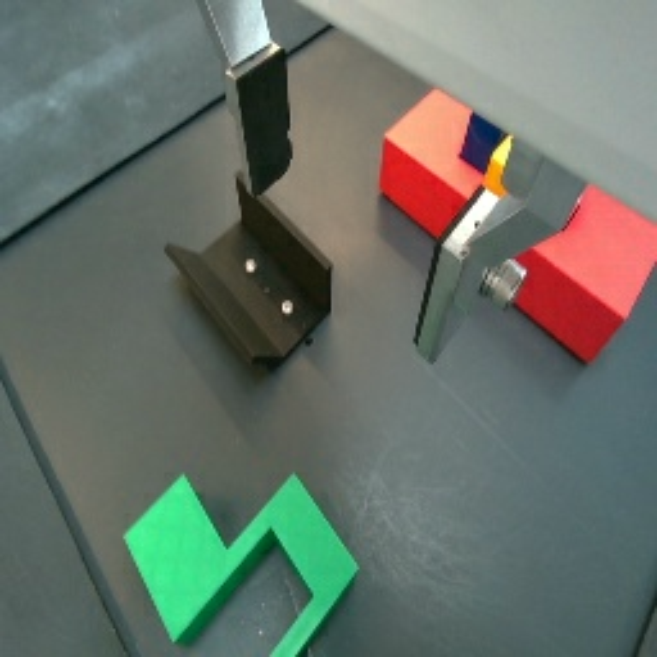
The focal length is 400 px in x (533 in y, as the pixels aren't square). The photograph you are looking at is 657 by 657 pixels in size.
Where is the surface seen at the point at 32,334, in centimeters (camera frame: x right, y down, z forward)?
(-25.6, 0.5, 35.0)

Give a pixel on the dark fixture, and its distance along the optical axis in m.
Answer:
(257,288), 0.363 m

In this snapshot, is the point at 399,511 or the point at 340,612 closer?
the point at 340,612

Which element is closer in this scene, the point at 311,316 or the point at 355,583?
the point at 355,583

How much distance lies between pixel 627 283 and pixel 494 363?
0.106 metres

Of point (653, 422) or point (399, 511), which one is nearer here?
point (399, 511)

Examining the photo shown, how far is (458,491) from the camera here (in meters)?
0.292

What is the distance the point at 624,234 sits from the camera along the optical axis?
32.7cm

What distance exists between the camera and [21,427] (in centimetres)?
31.3

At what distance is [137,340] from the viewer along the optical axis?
1.142ft

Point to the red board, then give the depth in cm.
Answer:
(437, 170), 36.1 cm

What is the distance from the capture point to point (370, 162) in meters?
0.447

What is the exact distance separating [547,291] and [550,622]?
18.5cm

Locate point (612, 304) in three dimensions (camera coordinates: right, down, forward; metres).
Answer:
(0.217, -0.013, 0.296)

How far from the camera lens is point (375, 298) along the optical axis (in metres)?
0.367

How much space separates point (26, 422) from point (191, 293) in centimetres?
14.9

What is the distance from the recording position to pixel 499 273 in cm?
11.5

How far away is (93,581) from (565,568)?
319 mm

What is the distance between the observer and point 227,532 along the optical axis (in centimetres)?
28.0
